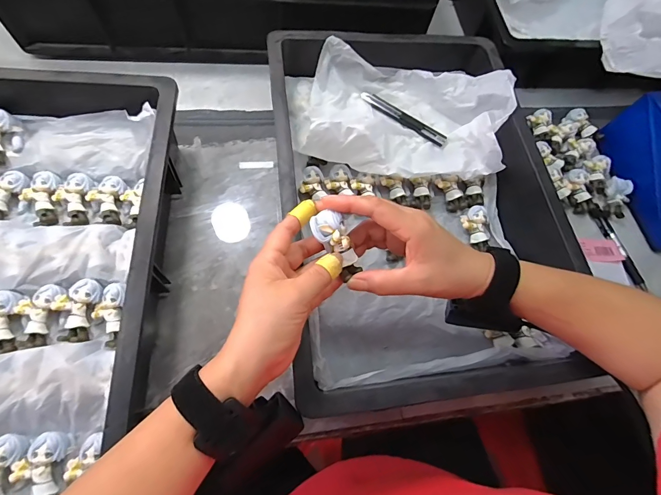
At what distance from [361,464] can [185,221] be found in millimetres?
382

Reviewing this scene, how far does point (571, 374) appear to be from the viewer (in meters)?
0.31

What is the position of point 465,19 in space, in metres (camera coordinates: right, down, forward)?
(0.236, -0.399, 0.613)

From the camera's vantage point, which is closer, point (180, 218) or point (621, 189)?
point (180, 218)

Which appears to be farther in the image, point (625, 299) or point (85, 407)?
point (85, 407)

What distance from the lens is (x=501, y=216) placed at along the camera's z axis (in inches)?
18.38

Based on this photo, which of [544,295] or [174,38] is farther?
[174,38]

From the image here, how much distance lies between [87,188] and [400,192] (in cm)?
37.2

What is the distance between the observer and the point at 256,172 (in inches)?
18.46

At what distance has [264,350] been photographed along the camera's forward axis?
23.6 cm

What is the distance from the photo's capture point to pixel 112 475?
210mm

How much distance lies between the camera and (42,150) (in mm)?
397

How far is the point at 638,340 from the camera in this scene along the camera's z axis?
27.5 cm

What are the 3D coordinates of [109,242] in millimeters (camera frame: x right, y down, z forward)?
(-236, -6, 376)

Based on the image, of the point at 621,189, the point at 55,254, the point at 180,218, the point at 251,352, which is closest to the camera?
the point at 251,352

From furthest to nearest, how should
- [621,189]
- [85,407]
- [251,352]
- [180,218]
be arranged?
[621,189] > [180,218] > [85,407] > [251,352]

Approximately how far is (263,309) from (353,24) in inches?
18.44

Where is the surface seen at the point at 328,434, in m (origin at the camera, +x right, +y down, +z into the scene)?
(-0.002, 0.196, 0.368)

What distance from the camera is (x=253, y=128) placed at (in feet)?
1.63

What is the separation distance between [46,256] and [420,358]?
16.16 inches

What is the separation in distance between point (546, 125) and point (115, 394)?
0.62 metres

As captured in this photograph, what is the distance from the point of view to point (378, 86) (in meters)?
0.50

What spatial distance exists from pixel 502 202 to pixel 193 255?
0.40 meters
